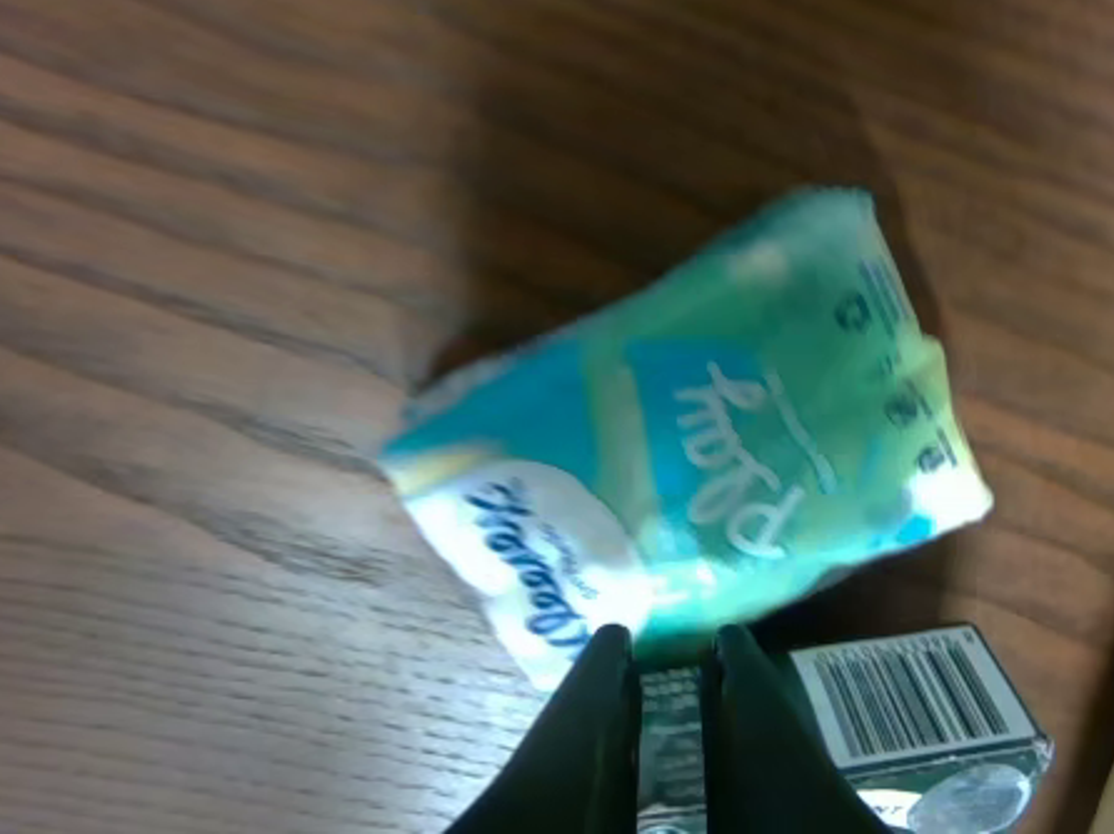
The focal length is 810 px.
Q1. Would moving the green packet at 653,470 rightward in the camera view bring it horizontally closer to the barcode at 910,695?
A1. yes

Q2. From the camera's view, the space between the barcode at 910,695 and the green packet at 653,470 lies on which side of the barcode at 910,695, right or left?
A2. left

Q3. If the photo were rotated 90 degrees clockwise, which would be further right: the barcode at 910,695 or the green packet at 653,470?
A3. the green packet

